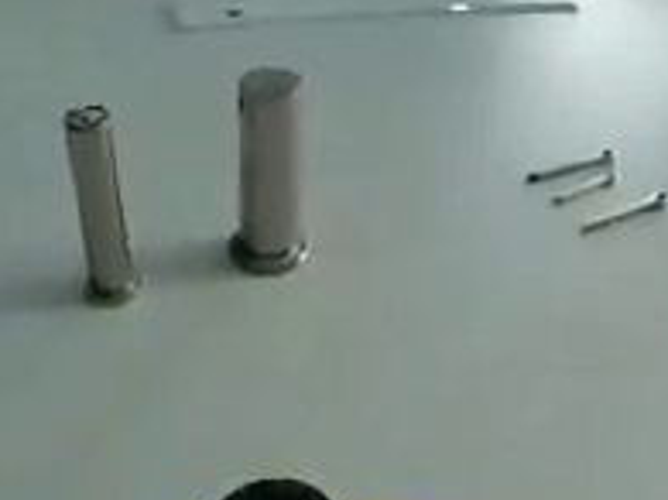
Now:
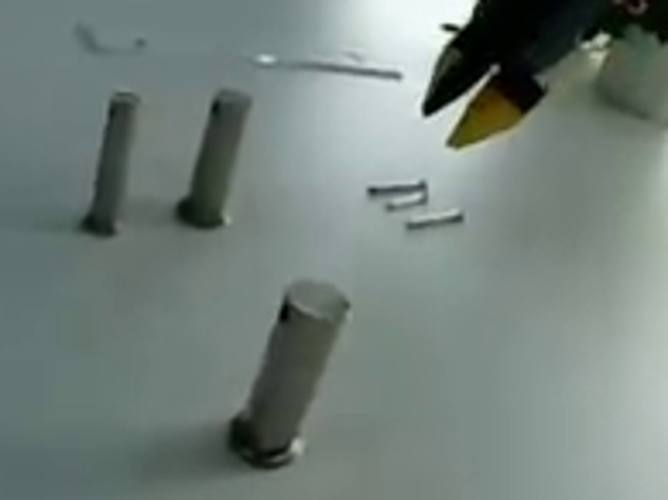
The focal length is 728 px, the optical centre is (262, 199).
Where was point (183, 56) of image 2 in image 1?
[298, 20]
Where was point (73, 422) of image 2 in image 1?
out of view
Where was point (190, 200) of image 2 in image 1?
[241, 235]
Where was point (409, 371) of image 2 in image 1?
out of view
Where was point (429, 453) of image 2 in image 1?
out of view
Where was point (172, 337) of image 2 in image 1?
[180, 477]
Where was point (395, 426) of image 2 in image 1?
out of view
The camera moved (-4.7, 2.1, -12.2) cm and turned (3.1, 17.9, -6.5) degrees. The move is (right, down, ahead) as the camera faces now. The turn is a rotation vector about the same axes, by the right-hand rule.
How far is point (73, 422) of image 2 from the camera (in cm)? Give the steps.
Match in image 1: out of view, so can't triangulate
Estimated depth ≈ 22.6 cm
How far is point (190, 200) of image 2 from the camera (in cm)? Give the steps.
Match in image 1: (241, 235)
Lens distortion: small
Without the rotation = (241, 235) rotated by (-3.1, -17.9, 6.5) degrees = (-3, 262)
Parallax in x = -3 - 190 = -193 px
Pixels from centre = -3 - 262 = -265 px
Depth = (focal length · move right - pixels from centre · move ahead) / parallax = (728 · (-4.7) - (-265) · (-12.2)) / (-193) = (-3421.6 - 3233) / (-193) = -6654.6 / (-193) = 34.5 cm
